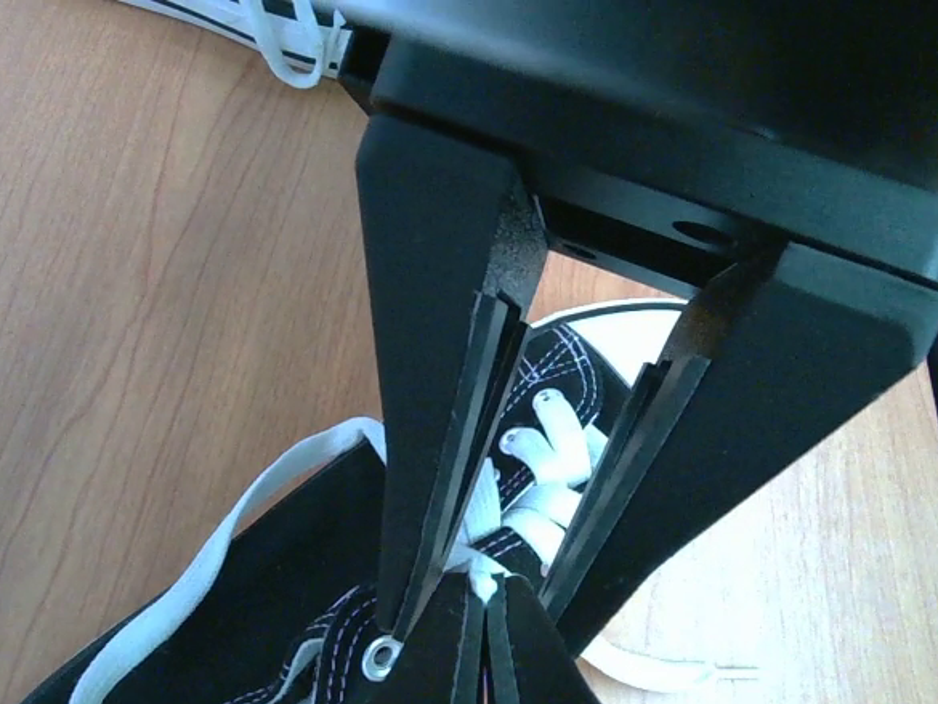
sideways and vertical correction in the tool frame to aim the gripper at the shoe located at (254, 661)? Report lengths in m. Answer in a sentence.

Go 0.058 m to the left and 0.056 m down.

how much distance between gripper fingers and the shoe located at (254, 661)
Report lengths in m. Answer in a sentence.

The gap is 0.090 m.

